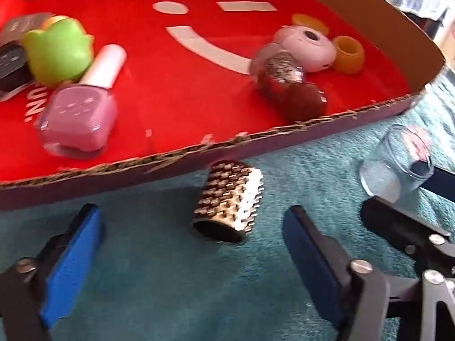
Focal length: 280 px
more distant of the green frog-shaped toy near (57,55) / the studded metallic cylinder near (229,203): The green frog-shaped toy.
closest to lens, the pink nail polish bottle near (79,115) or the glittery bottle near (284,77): The pink nail polish bottle.
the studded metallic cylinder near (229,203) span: 3.6 centimetres.
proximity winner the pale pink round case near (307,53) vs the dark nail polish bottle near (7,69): The dark nail polish bottle.
